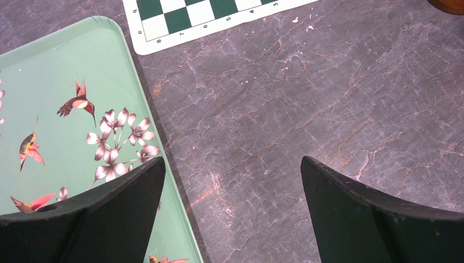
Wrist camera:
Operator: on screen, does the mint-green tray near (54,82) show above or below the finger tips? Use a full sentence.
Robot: In the image, the mint-green tray near (54,82) is above the finger tips.
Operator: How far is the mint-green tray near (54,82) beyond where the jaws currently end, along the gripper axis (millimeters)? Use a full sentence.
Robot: Looking down the gripper's axis, the fingertips are behind the mint-green tray near (54,82) by 211 mm.
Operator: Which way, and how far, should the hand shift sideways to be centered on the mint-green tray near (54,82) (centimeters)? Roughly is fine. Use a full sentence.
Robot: The off-center distance of the mint-green tray near (54,82) from the gripper centerline is 28 cm to the left.
